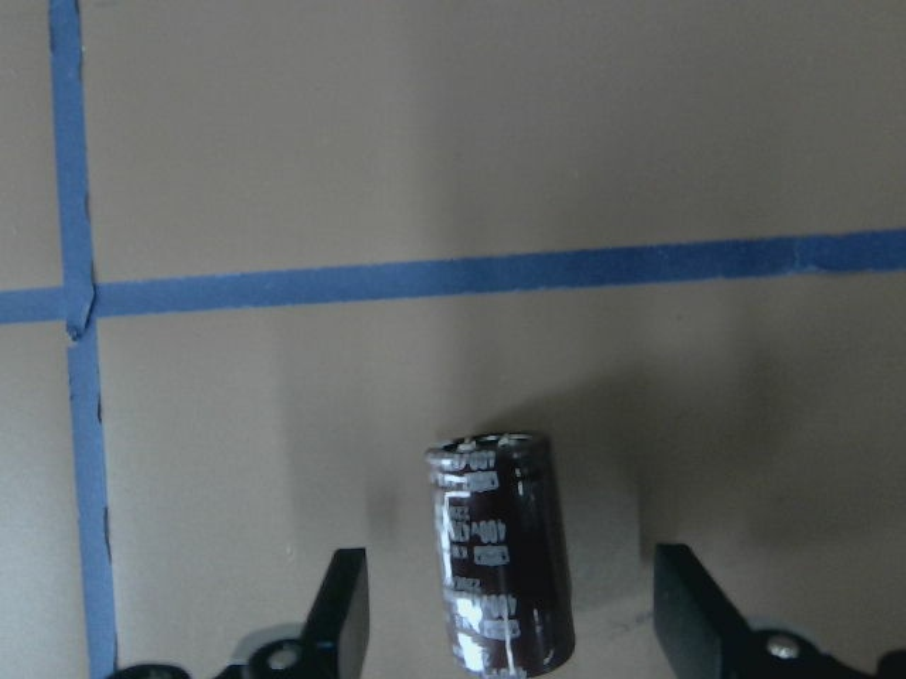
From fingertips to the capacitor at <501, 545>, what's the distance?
It's 2.2 centimeters.
